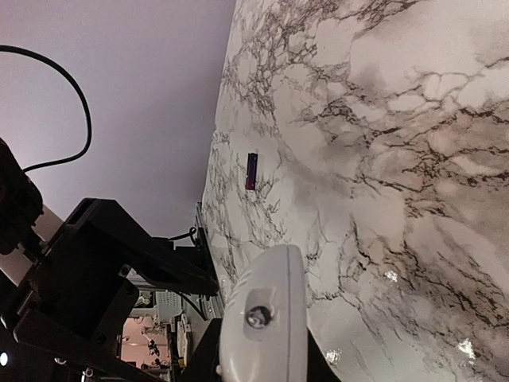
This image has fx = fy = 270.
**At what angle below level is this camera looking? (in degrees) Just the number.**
19

